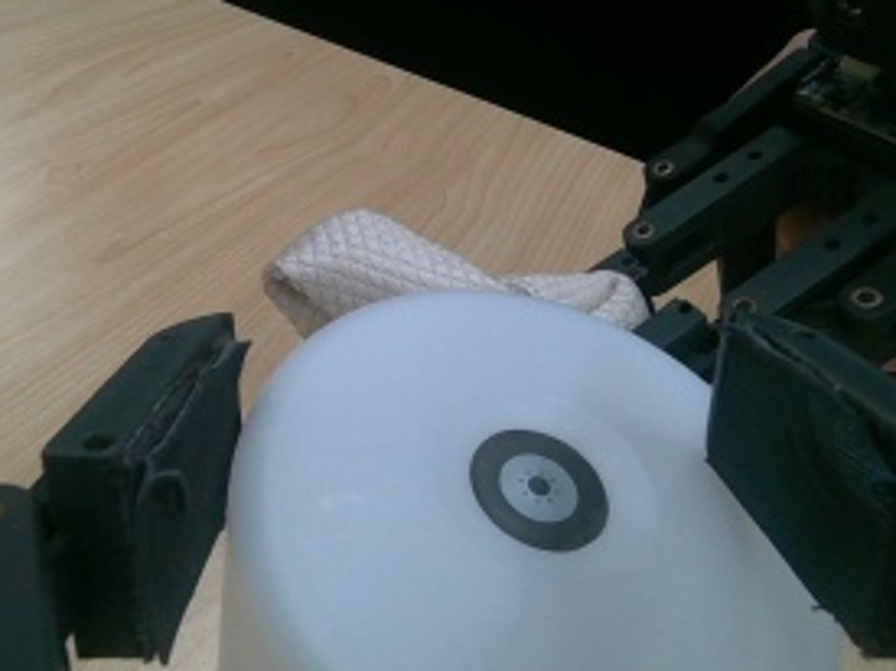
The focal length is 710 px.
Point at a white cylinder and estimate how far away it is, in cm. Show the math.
Position in the image: (503, 555)
Edges: (229, 501), (734, 501)
Span in the image = 734 − 229 = 505 px
True span ≈ 6.2 cm
Depth = focal length × true span ÷ span in the image = 710 × 6.2 ÷ 505 = 8.7 cm
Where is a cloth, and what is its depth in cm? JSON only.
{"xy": [360, 262], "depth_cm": 13.7}
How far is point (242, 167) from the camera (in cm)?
35.6
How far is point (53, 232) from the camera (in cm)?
29.4
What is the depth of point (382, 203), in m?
0.357
